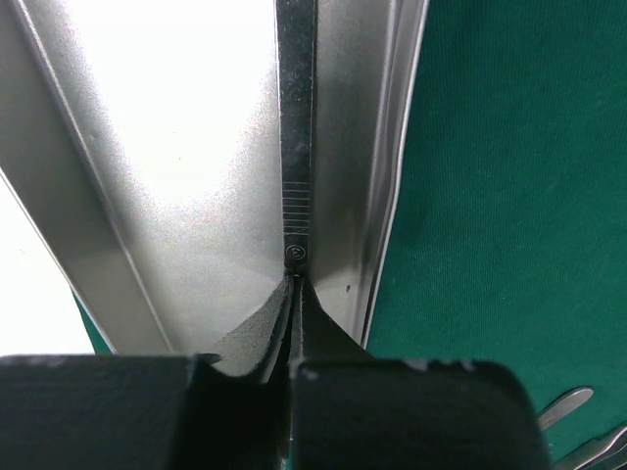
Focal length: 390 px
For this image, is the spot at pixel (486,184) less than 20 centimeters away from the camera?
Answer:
yes
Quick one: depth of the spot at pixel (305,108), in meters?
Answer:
I'd estimate 0.098 meters.
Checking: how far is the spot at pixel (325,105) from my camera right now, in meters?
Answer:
0.100 meters, roughly.
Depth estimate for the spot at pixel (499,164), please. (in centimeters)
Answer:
About 11.1 centimeters from the camera.
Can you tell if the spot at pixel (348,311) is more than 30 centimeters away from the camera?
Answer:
no
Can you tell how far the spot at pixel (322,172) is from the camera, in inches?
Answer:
Its depth is about 4.5 inches.
